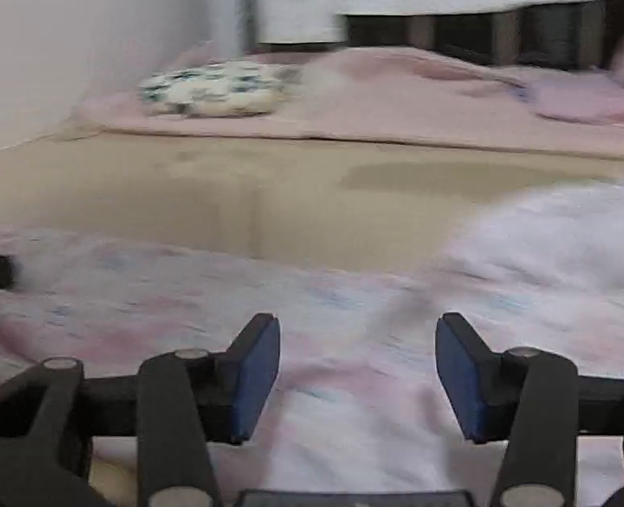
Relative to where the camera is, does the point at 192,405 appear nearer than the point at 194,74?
Yes

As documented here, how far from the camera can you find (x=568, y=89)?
69.8 centimetres

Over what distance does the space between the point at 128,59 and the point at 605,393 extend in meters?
0.852

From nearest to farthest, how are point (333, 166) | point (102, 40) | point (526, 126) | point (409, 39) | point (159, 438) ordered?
point (159, 438), point (333, 166), point (526, 126), point (102, 40), point (409, 39)

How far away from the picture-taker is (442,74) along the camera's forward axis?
80.3 cm

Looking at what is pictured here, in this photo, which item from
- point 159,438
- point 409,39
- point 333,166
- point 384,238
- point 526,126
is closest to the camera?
point 159,438

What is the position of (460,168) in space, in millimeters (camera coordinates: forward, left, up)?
(509, -128, 72)

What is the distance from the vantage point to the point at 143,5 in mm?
827

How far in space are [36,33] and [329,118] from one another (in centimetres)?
36.7

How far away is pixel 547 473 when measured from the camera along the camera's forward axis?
63mm

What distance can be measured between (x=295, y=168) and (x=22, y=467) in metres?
0.468

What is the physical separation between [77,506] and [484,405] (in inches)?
2.51

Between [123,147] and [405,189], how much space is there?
12.77 inches

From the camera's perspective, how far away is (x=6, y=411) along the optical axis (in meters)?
0.081

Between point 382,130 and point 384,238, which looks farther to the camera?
point 382,130

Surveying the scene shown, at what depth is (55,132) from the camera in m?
0.695

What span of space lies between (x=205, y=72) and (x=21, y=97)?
0.728 ft

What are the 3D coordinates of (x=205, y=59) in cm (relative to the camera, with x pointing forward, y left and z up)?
(91.0, 17.2, 30.2)

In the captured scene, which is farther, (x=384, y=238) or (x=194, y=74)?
(x=194, y=74)

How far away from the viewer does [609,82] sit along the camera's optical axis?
0.705 metres

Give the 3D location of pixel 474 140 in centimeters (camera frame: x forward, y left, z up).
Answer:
(57.9, -16.1, 11.1)

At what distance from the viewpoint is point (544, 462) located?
66mm

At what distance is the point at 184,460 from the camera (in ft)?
0.225
